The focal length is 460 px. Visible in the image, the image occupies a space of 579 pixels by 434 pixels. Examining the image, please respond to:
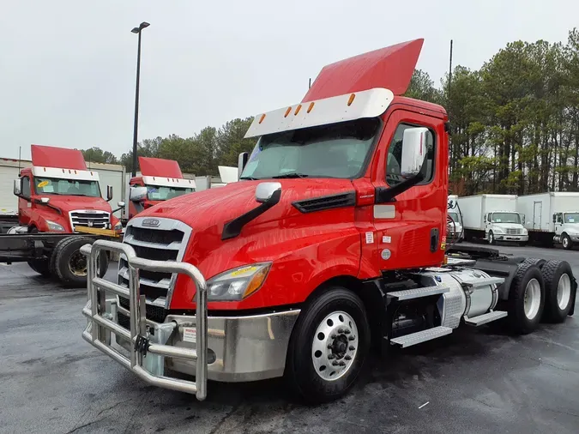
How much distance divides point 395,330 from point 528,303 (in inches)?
116

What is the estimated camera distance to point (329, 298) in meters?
3.66

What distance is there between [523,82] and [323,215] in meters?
37.0

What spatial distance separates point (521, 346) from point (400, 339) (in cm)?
228

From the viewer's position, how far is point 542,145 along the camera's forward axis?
3631cm

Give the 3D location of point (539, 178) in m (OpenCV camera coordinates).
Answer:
(20.71, -3.16, 38.25)

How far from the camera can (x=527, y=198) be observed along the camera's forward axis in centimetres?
2803

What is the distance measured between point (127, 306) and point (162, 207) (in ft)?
2.79

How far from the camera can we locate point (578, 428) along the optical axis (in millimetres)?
3479

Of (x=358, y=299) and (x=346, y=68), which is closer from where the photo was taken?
(x=358, y=299)

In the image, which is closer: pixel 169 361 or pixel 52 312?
pixel 169 361

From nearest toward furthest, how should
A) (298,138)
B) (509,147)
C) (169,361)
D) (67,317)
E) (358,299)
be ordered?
(169,361), (358,299), (298,138), (67,317), (509,147)

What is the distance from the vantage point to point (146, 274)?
3611mm

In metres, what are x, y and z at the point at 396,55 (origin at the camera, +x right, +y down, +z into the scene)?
(1.13, -1.70, 4.86)

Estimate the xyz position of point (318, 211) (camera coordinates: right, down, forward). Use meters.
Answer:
(0.24, -0.05, 3.81)

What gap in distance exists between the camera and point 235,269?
10.8 ft

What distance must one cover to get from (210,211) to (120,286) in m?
0.93

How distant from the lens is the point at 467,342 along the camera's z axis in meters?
5.69

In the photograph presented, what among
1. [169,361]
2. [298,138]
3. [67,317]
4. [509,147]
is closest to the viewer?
[169,361]

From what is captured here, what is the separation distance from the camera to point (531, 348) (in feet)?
18.0

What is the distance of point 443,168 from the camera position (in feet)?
16.1

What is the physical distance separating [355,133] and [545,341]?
3815 millimetres
